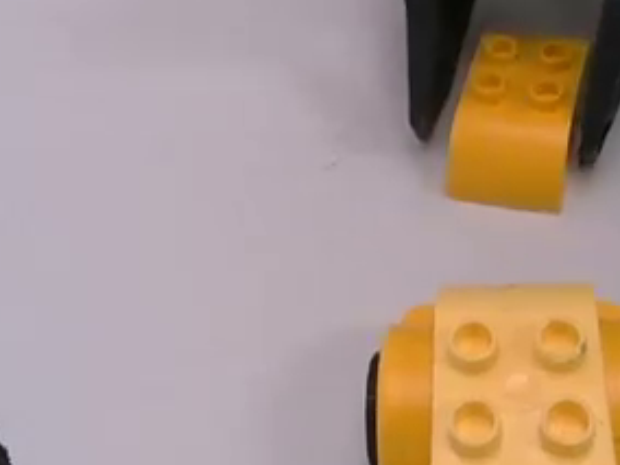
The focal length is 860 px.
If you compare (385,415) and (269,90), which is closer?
(385,415)

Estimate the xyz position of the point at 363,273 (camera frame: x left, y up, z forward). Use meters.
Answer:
(-0.015, -0.011, 0.229)

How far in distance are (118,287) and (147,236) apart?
0.058 ft

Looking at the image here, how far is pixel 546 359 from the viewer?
157 mm

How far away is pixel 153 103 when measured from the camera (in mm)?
288

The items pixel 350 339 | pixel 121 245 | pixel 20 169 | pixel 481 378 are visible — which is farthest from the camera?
pixel 20 169

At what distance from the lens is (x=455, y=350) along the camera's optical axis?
160mm

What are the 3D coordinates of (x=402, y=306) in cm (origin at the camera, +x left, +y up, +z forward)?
(-2.4, -1.9, 22.0)

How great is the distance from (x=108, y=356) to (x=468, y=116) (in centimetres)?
11.2

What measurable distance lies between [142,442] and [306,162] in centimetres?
9.3

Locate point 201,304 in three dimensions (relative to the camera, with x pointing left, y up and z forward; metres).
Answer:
(0.028, -0.018, 0.233)

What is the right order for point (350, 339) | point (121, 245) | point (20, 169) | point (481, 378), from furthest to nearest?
point (20, 169)
point (121, 245)
point (350, 339)
point (481, 378)

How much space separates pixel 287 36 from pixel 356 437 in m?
0.153

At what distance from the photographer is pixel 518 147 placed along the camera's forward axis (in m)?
0.221

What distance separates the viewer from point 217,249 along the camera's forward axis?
243mm

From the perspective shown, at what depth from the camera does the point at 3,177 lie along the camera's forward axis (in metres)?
0.279

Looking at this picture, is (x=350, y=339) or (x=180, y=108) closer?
(x=350, y=339)

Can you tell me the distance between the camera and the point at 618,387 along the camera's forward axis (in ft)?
0.522

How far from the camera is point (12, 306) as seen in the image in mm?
244

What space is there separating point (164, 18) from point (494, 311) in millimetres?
200

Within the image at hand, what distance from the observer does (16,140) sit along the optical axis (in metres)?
0.289
